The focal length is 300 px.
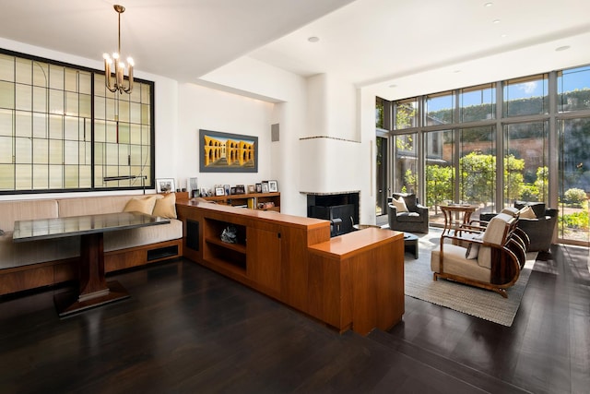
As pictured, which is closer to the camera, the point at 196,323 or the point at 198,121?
the point at 196,323

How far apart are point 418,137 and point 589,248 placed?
421 cm

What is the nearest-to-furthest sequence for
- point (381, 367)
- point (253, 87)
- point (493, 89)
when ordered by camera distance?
point (381, 367)
point (253, 87)
point (493, 89)

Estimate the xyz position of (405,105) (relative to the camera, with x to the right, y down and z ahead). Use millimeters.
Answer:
(3126, -2590, 8438)

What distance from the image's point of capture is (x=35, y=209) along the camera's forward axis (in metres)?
3.57

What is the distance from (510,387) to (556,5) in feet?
15.5

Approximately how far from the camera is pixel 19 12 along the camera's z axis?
2.98 metres

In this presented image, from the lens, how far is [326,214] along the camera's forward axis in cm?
654

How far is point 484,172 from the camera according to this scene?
7.10m

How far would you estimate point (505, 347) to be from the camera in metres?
2.43

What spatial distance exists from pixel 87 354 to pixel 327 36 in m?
4.98

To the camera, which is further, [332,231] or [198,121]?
[332,231]

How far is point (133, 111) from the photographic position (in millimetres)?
4613

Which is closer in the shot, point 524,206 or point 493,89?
point 524,206

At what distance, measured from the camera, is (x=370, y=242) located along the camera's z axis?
2.54 meters

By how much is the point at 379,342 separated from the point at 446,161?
6719 millimetres

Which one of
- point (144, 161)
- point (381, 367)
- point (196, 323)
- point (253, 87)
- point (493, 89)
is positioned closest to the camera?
point (381, 367)

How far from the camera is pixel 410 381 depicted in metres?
1.75

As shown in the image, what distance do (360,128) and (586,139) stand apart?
14.4ft

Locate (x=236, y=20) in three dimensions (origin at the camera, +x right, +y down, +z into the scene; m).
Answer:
(-0.62, -1.87, 3.16)

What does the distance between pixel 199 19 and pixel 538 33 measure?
5.11 meters

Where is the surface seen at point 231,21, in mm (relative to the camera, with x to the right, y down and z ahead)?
(-674, -1869, 3174)

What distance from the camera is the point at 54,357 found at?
6.59ft
